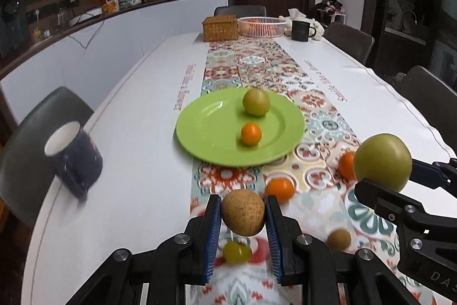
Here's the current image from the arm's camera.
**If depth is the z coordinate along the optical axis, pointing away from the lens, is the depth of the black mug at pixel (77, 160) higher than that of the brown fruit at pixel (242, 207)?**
yes

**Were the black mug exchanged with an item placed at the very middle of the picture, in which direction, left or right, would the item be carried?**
left

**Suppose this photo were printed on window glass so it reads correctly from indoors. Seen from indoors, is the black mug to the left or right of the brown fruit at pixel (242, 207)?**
left

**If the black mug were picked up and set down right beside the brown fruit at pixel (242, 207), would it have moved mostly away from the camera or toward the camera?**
toward the camera

